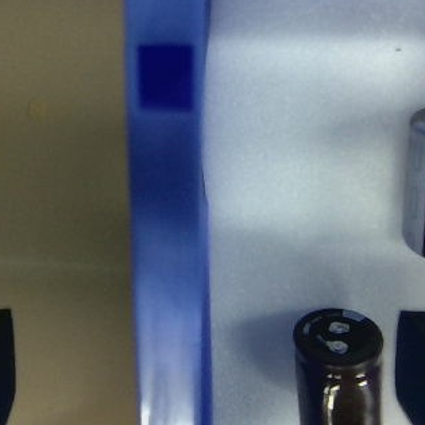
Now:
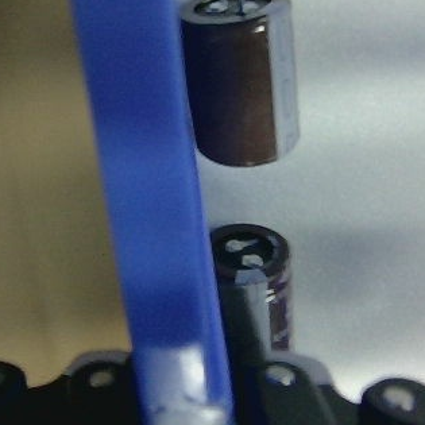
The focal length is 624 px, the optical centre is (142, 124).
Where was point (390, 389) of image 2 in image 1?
on the gripper
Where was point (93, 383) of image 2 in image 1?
on the gripper
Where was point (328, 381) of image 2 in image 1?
on the gripper
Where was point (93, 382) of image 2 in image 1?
on the gripper
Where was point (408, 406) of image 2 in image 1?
on the gripper
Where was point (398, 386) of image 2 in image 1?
on the gripper
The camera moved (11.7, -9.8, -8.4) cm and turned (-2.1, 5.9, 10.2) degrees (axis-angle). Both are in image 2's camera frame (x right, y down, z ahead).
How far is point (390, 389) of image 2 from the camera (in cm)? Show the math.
Match in image 1: it moves with the camera, so can't triangulate
Estimated depth ≈ 10.6 cm
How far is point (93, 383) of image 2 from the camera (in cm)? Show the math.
Match in image 1: it moves with the camera, so can't triangulate
Estimated depth ≈ 11.3 cm
